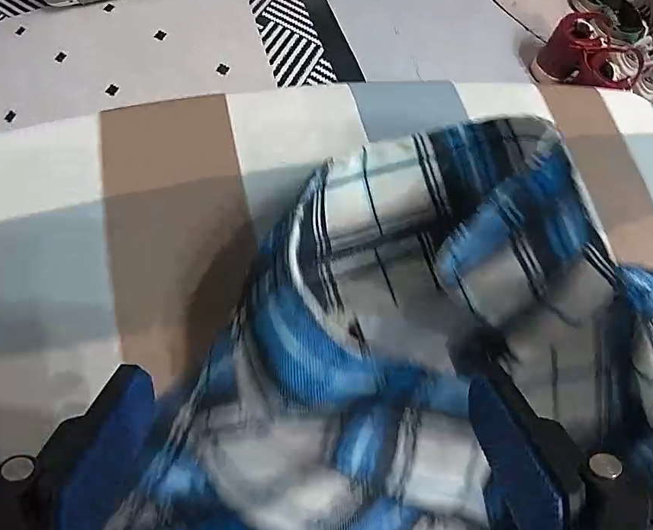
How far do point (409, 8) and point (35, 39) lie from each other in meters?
0.692

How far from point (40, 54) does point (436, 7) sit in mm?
741

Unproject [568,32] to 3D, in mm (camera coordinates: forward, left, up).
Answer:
(749, -477, 449)

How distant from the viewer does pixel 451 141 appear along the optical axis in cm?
16.0

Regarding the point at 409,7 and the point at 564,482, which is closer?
the point at 564,482

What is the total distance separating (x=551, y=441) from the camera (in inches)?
3.12

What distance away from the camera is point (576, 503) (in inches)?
2.55

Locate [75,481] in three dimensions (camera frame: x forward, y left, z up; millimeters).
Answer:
(67, 43, -38)

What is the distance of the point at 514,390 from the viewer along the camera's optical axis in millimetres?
97

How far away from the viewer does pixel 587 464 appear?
0.072 metres

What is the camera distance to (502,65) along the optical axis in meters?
0.791

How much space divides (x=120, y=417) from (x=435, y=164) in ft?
0.418

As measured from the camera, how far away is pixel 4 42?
0.618m

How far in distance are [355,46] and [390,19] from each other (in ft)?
0.372

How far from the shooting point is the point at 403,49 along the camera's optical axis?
75.2cm

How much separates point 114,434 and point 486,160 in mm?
145

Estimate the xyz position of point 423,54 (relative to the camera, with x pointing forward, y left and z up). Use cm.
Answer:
(75.6, -17.2, 36.8)

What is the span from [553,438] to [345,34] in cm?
78.5

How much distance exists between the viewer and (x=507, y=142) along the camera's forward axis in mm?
160

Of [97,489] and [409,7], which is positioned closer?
[97,489]
